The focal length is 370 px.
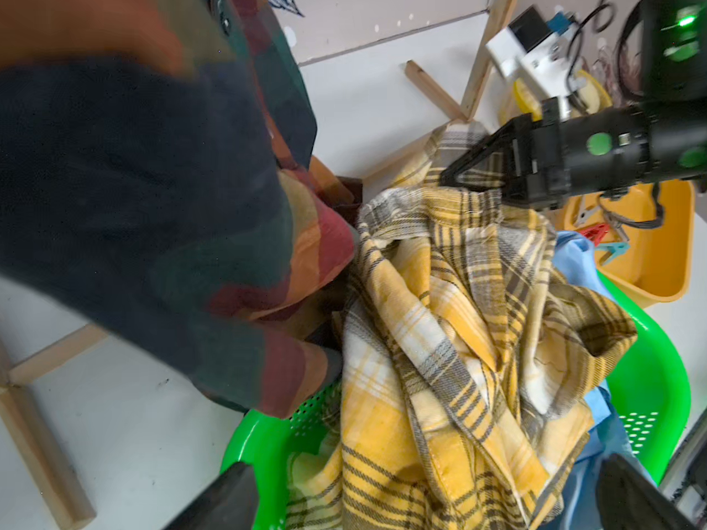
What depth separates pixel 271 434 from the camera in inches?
11.76

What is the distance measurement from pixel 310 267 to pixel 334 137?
1.246 feet

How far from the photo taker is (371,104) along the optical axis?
1.923 ft

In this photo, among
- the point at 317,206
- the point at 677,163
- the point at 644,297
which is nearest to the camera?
the point at 317,206

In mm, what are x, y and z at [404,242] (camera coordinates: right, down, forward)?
(40, -16, 280)

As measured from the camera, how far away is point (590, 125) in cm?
24.3

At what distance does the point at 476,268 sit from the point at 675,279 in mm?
334

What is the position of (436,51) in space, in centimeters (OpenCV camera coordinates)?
(15.3, -36.2, 65.8)

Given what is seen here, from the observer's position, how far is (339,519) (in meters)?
0.260

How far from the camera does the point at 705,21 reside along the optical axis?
17.4 centimetres

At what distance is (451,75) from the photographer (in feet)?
2.067

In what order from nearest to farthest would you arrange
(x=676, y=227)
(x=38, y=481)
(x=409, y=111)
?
(x=38, y=481) → (x=676, y=227) → (x=409, y=111)

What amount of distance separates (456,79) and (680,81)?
472 millimetres

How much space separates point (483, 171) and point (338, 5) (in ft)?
1.577

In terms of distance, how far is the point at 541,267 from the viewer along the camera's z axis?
281 mm

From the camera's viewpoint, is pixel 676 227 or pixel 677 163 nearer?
pixel 677 163

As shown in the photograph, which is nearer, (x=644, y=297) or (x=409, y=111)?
(x=644, y=297)

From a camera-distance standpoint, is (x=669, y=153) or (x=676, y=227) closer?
(x=669, y=153)

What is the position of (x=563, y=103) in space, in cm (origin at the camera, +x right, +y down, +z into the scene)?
(15.4, -11.1, 25.0)

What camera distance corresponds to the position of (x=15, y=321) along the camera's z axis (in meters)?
0.422

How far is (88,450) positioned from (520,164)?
1.408 feet

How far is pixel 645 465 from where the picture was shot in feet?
0.890

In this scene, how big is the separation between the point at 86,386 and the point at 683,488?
0.610m
